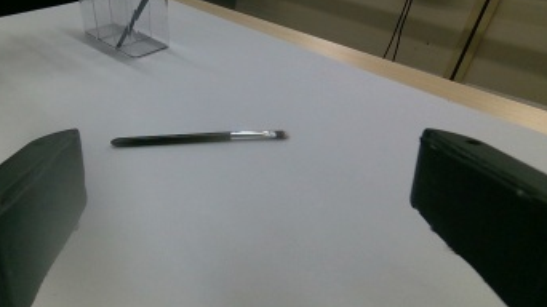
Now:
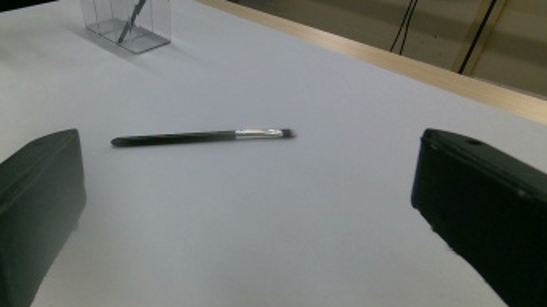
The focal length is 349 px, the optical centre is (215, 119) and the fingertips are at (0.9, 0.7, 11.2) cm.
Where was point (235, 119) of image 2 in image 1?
[231, 120]
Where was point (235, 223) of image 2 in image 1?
[232, 219]
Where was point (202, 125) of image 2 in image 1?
[199, 127]
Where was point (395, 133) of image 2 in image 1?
[389, 136]
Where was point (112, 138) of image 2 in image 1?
[112, 138]
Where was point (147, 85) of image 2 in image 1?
[146, 88]
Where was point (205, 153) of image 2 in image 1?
[203, 154]
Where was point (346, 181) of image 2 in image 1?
[339, 181]
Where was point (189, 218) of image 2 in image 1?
[187, 215]
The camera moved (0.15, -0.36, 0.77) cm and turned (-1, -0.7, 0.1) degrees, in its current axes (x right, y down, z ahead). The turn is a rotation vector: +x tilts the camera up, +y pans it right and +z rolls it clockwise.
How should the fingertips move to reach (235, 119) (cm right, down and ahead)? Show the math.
Same point in image 1: (231, 120)
Lens distortion: small
With the camera's turn undone = (231, 120) rotated by (1, 0.7, -0.1) degrees = (235, 114)
Disparity in y = 114 - 119 = -5 px, too small to triangulate
Depth by eye ≈ 31.9 cm
Right of the camera = (x - centre x) × depth / focal length = (235 - 215) × 31.9 / 349 = 1.8 cm
Down from the camera = (y - centre y) × depth / focal length = (119 - 119) × 31.9 / 349 = 0.0 cm
Offset = (right, down, depth) - fingertips = (1.8, 0.0, 31.9) - (0.9, 0.7, 11.2) = (0.9, -0.7, 20.7) cm
Would closing now pinch that exact spot? no
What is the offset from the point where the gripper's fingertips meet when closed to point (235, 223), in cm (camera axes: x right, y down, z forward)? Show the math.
Same point in image 1: (232, 219)
Lens distortion: small, but the shift is too small to rely on once the turn is undone
Depth by eye ≈ 22.4 cm
Right of the camera = (x - centre x) × depth / focal length = (235 - 215) × 22.4 / 349 = 1.3 cm
Down from the camera = (y - centre y) × depth / focal length = (223 - 119) × 22.4 / 349 = 6.7 cm
Offset = (right, down, depth) - fingertips = (1.3, 6.7, 22.4) - (0.9, 0.7, 11.2) = (0.4, 6.0, 11.2) cm
Would closing now pinch that exact spot? no
